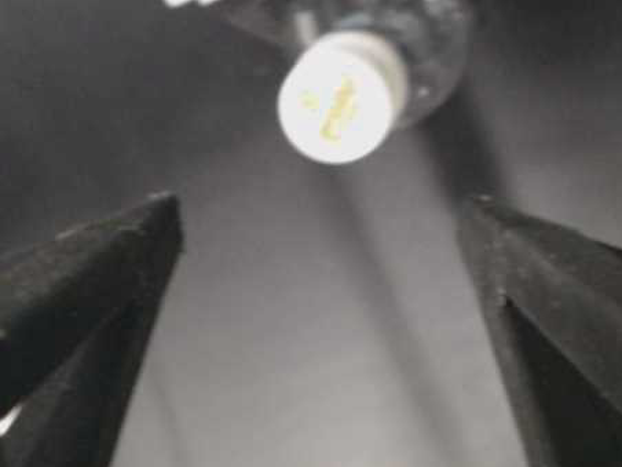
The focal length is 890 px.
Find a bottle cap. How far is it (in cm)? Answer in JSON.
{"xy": [344, 88], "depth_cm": 23.6}
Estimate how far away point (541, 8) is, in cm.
40.6
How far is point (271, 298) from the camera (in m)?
0.492
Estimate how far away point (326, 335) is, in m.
0.492
